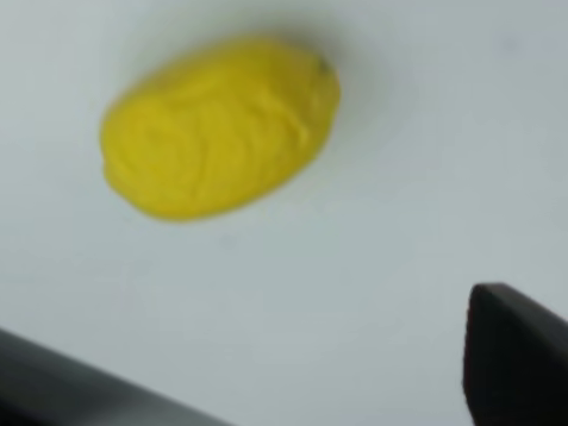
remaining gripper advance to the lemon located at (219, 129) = 10.1 centimetres
